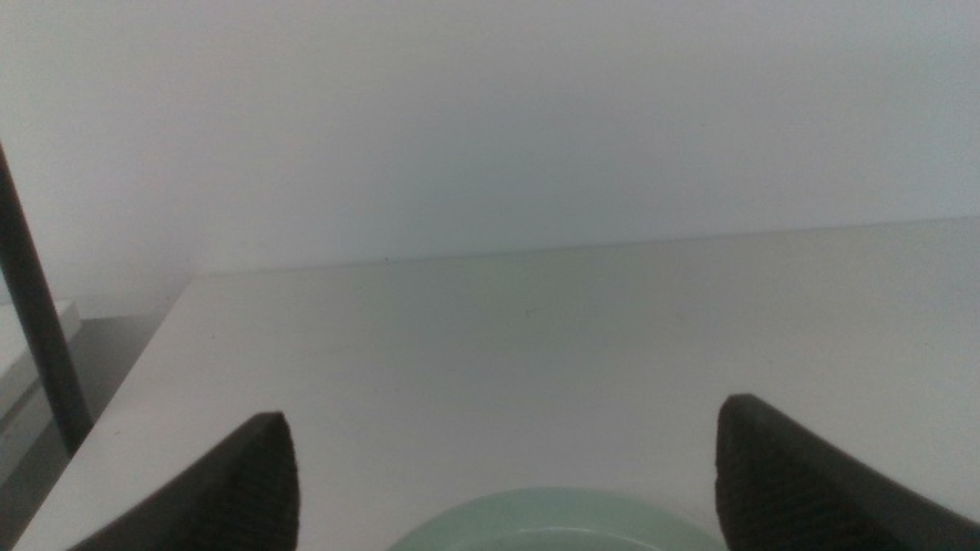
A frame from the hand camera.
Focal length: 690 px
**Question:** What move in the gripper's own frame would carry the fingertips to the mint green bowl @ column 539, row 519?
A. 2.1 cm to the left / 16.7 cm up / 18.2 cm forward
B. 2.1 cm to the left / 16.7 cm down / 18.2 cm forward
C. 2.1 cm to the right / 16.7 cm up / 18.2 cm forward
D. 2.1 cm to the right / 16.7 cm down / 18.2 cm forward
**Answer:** D

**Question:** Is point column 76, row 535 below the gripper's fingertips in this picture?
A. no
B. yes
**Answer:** B

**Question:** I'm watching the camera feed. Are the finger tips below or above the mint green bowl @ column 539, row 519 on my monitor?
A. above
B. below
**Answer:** A

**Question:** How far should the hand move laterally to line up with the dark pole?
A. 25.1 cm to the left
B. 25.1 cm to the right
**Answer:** A

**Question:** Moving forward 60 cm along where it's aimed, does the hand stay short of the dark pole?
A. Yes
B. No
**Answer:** B

